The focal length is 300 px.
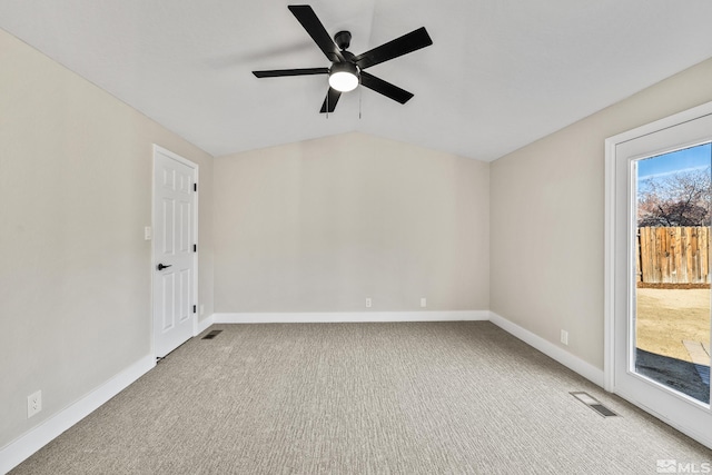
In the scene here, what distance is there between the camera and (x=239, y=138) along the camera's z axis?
3742 mm

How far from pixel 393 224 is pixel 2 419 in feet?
12.6

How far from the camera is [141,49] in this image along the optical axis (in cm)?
194

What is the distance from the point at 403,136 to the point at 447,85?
1.51 metres

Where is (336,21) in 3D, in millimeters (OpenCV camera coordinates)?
(-131, -1451, 2025)

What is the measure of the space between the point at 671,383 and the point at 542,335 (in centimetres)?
122

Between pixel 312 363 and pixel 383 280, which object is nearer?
pixel 312 363

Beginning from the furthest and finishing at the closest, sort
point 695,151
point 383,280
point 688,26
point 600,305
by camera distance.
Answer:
point 383,280 → point 600,305 → point 695,151 → point 688,26

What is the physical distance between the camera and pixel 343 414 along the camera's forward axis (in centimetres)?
212

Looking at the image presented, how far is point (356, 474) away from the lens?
1590 millimetres

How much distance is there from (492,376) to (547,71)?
8.20 ft

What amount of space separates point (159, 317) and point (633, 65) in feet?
14.2

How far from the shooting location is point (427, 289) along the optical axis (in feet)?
14.3

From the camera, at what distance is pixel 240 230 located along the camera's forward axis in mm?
4246

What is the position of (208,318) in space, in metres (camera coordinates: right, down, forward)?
(-1.99, 1.10, 4.07)

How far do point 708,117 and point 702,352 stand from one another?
1.42 metres

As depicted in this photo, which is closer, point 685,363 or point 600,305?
point 685,363

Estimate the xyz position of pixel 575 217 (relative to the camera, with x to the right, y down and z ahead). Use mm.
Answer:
(2037, -186, 2793)

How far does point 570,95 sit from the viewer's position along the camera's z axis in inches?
94.4

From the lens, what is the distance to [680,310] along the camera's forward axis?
2006mm

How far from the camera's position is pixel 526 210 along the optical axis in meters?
3.53

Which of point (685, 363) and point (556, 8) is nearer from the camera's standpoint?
point (556, 8)

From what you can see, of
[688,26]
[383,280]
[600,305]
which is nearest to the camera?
[688,26]
